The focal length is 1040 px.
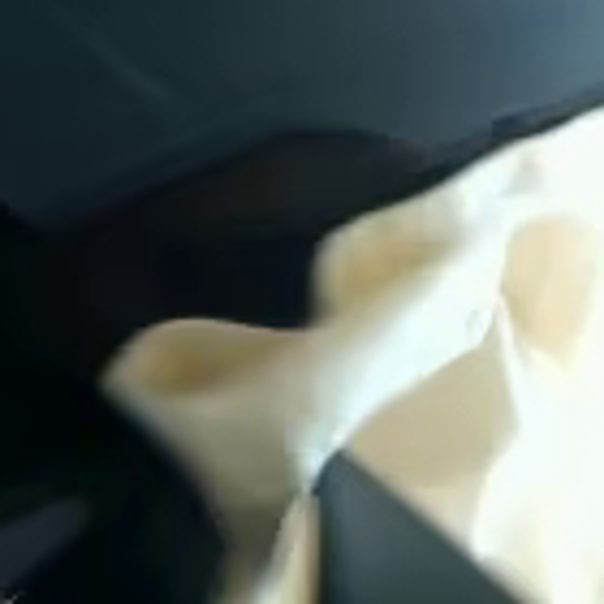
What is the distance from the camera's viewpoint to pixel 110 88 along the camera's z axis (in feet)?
0.469

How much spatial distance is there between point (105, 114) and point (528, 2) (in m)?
0.091

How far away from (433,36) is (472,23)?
0.40 inches

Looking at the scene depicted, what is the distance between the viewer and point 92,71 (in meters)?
0.140

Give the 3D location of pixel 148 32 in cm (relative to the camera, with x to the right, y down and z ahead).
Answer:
(-2.1, -3.8, 14.4)

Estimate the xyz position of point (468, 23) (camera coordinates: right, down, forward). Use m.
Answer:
(0.030, -0.050, 0.186)

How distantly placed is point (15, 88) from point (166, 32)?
0.024 metres

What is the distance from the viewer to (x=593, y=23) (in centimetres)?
20.8

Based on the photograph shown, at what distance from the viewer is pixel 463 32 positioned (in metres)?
0.186

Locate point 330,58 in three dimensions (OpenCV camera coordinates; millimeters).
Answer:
(5, -39, 168)

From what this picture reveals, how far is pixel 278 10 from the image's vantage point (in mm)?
157

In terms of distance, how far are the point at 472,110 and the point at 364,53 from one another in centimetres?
3.2

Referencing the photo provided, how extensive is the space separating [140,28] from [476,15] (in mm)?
71

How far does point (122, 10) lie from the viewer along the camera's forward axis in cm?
14.0

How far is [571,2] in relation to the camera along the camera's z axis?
7.99 inches

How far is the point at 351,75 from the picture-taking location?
172mm

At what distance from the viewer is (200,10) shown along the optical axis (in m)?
0.148
